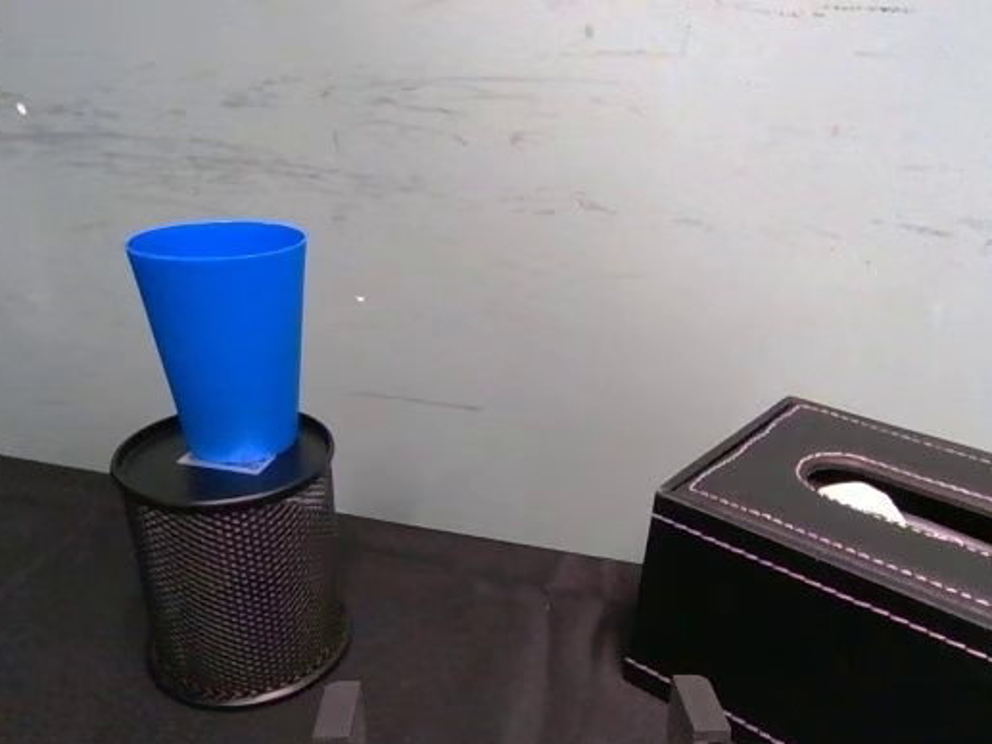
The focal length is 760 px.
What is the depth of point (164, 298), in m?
0.25
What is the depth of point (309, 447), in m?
0.30
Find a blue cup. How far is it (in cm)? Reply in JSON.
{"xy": [221, 282], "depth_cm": 24.5}
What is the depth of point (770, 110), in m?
0.50
